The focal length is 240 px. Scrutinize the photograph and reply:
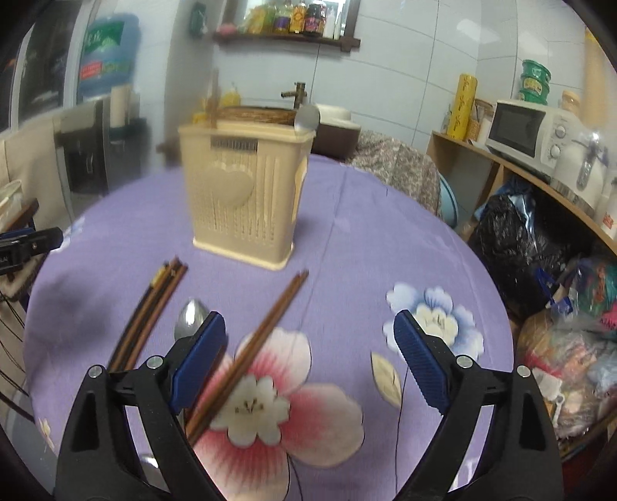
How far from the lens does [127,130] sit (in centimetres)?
64.4

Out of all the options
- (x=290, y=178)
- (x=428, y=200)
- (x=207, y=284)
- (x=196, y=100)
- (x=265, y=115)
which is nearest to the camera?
(x=290, y=178)

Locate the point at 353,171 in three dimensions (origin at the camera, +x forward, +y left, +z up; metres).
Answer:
(0.600, -0.117, 0.204)

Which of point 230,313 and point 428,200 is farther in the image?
point 428,200

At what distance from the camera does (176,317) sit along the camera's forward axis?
0.664 feet

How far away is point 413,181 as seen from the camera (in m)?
0.806

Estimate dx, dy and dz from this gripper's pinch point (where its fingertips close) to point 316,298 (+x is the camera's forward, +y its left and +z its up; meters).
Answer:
(0.126, -0.007, -0.018)

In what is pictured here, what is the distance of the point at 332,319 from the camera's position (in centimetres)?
23.5

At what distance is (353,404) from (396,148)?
81.0cm

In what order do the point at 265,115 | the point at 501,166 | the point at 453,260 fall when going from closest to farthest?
the point at 453,260, the point at 501,166, the point at 265,115

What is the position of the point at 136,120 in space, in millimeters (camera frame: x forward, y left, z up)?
(695, 732, 542)

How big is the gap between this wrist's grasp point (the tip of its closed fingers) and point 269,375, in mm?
90

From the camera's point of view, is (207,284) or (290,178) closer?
(290,178)

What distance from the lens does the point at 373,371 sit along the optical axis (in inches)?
7.47

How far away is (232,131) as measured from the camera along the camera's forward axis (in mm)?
195

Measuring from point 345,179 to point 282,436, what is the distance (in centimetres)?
54.2

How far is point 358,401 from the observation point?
0.538 ft

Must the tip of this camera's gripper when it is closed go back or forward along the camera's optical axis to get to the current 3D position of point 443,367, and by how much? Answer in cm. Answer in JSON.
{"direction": "back", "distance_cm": 6.3}

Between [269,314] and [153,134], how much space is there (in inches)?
41.96

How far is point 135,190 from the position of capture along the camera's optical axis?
402mm

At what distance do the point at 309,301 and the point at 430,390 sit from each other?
18.8cm

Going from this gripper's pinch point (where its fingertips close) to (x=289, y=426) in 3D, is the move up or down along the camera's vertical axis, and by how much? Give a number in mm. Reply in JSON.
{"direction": "down", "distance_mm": 98}

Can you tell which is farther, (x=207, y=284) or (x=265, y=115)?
(x=265, y=115)

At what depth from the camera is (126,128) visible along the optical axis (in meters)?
0.633

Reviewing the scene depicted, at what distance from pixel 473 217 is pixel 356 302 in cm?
100.9

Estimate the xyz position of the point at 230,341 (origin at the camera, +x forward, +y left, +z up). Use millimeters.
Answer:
(196, 71, -85)

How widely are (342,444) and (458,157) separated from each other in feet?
4.718
